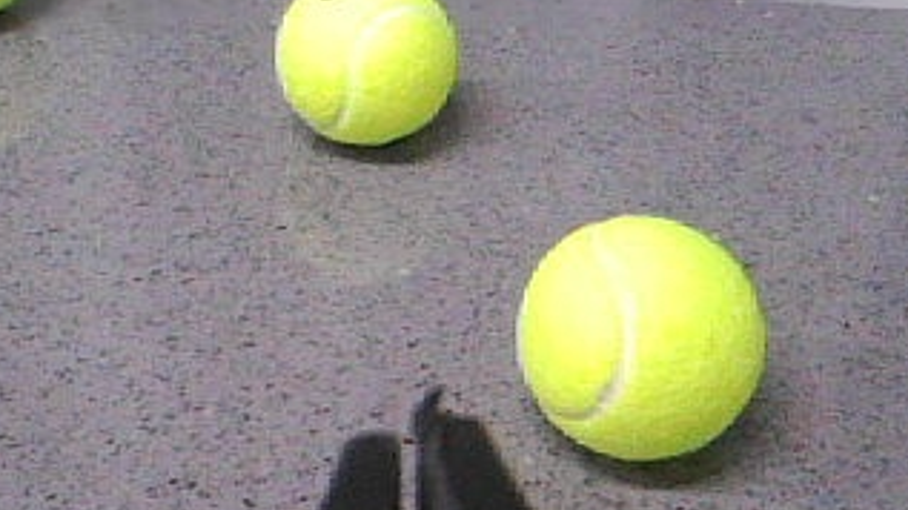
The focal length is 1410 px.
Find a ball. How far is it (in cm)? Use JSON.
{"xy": [640, 339], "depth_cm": 36.5}
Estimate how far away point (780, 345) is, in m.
0.444
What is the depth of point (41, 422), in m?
0.404
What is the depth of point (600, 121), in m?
0.562
